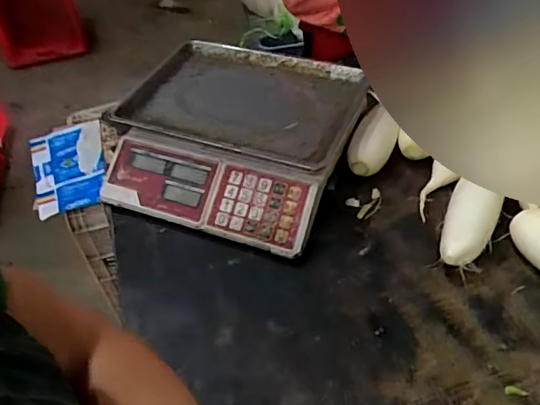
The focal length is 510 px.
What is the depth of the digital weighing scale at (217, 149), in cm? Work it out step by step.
Opposite edges: (107, 115), (328, 181)
Real size ≈ 36.0 cm
Size in the image = √((328 - 107)² + (181 - 115)²) = 231 px
Depth = focal length · real size / size in the image = 510 · 36.0 / 231 = 79.5 cm
